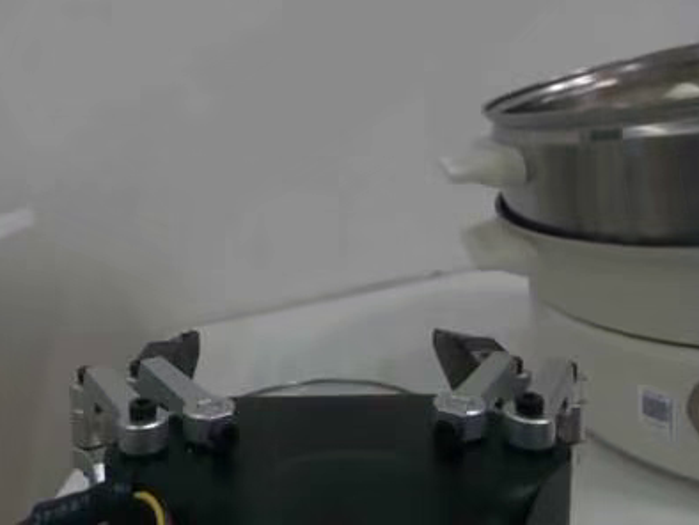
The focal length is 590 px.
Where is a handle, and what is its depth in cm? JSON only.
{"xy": [492, 165], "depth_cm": 36.0}
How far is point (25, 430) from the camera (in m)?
0.862
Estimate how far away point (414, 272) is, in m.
0.745
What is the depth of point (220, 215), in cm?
75.6
